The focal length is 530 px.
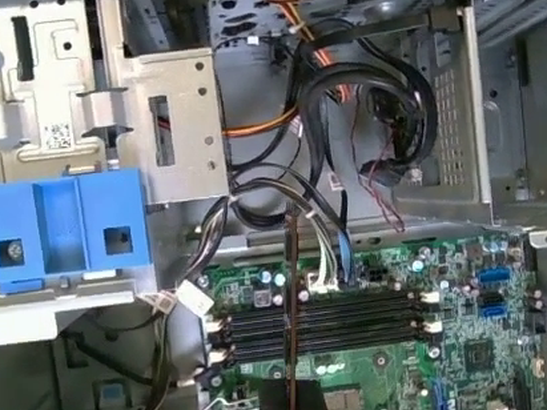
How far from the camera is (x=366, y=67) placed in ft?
0.860

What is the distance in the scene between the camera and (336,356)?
0.371m

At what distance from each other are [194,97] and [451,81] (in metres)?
0.130

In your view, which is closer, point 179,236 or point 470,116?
point 470,116

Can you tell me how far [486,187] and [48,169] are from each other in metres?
0.190

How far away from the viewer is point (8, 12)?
209mm

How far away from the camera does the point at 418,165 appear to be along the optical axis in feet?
1.025

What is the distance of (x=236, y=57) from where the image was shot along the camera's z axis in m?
0.368

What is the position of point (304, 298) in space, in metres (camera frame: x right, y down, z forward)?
(0.021, 0.064, 0.354)

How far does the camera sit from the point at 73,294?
209 millimetres

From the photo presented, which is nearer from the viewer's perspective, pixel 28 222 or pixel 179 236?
pixel 28 222

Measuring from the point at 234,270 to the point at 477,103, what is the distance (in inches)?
7.57

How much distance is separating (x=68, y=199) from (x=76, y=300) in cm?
4.1

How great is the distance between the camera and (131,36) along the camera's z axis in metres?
0.224

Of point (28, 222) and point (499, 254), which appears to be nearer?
point (28, 222)

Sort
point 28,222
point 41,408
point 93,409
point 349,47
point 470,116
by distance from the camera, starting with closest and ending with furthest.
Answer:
1. point 28,222
2. point 470,116
3. point 349,47
4. point 41,408
5. point 93,409

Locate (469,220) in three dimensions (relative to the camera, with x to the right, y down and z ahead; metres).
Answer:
(0.097, 0.008, 0.266)

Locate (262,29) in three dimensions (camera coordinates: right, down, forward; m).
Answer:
(-0.007, -0.109, 0.333)

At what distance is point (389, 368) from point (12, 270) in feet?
0.880

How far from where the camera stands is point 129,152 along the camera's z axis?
8.41 inches

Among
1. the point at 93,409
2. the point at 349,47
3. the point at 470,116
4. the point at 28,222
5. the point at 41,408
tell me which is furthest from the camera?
the point at 93,409

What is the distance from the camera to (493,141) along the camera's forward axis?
39.1cm

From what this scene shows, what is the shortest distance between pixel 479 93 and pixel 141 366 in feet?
0.916
